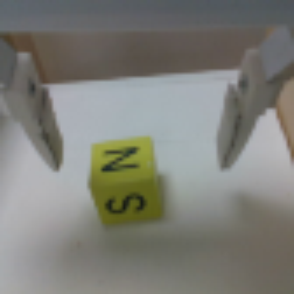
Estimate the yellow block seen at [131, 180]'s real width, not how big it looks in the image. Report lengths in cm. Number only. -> 3
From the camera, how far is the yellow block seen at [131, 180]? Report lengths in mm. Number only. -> 191
